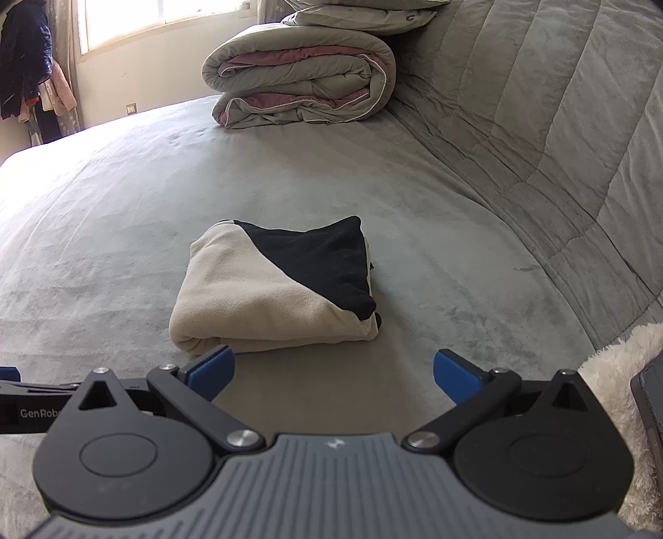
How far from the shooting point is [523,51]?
0.36 metres

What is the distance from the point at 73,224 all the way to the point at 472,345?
27.57 inches

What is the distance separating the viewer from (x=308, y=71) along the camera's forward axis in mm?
670

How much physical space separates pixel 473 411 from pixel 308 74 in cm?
83.2

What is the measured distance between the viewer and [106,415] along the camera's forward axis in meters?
0.05

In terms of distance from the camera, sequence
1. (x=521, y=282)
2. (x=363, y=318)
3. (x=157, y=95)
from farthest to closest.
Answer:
(x=157, y=95), (x=521, y=282), (x=363, y=318)

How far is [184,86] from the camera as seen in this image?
1780mm

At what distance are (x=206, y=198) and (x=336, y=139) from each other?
32.9cm

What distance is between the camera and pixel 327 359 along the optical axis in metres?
0.28

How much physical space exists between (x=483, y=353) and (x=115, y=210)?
0.63 metres

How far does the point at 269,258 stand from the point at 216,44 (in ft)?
7.40

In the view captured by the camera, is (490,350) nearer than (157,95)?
Yes

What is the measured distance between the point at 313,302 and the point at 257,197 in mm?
295

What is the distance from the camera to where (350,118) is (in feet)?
2.42

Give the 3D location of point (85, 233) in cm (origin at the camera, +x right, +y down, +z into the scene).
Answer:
(-44.8, -7.5, 41.8)

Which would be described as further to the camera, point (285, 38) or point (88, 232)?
point (285, 38)

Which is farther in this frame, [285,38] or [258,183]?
[285,38]

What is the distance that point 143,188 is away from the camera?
0.52 metres

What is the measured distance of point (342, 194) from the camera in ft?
1.55

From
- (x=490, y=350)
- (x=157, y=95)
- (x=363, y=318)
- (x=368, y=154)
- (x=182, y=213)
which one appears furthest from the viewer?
(x=157, y=95)

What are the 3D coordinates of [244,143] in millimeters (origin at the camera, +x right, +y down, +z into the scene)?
(-208, -305, 648)

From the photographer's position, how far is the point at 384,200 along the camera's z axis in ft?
1.50

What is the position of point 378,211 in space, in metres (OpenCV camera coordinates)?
(0.065, -0.092, 0.438)
